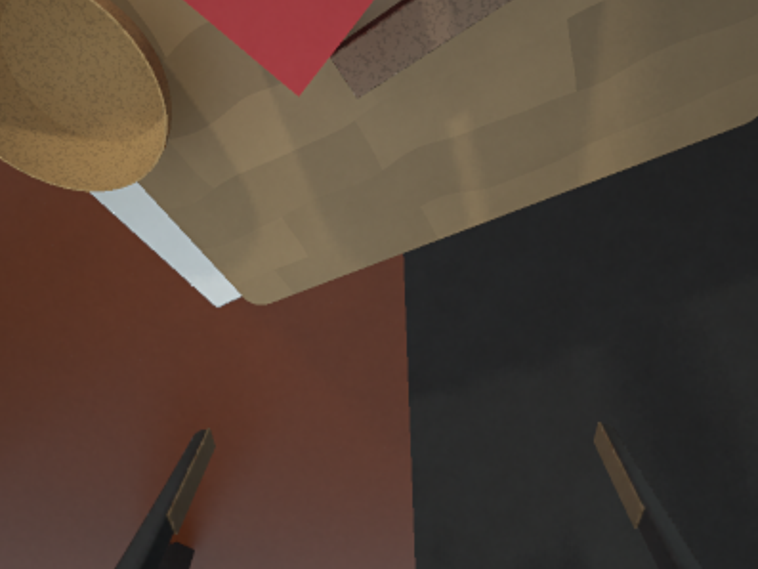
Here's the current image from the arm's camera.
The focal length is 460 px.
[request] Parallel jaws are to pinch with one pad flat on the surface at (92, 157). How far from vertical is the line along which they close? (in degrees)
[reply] 65 degrees
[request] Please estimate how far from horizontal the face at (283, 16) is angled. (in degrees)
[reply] 0 degrees
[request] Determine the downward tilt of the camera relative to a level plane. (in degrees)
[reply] 49 degrees
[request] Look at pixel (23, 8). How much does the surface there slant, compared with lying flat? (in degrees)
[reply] 0 degrees
